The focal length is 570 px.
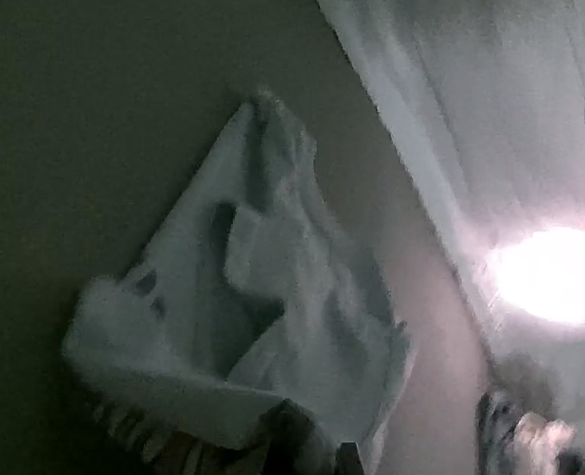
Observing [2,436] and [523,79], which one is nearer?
[2,436]

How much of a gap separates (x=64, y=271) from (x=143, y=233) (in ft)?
0.214

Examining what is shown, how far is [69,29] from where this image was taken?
1.043 feet

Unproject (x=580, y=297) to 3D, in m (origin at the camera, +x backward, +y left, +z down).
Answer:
(-0.775, -0.431, 0.079)

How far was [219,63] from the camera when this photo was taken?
0.457 meters

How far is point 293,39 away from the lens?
589 millimetres

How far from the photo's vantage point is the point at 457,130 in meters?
0.683

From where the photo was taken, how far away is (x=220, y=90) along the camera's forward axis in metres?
0.448

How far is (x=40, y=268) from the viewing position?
0.264 meters

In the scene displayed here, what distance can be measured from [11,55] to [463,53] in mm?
499

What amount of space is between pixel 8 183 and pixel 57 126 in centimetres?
5.1

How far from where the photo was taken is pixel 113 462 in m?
0.256

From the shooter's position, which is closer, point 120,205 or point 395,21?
point 120,205

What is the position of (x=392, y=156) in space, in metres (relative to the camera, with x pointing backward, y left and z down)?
(-0.764, -0.135, -0.111)

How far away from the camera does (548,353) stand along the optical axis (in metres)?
0.870

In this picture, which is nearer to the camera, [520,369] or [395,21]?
[395,21]

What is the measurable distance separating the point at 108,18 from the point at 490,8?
0.416 meters

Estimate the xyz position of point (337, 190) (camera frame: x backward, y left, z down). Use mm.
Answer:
(-582, -45, -48)

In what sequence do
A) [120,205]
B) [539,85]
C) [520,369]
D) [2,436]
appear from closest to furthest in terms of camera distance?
[2,436], [120,205], [539,85], [520,369]

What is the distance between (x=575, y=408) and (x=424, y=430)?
20.04 inches

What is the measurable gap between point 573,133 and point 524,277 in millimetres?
251

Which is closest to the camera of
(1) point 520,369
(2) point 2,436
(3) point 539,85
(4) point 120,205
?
(2) point 2,436

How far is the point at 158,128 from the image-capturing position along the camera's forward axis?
0.370m
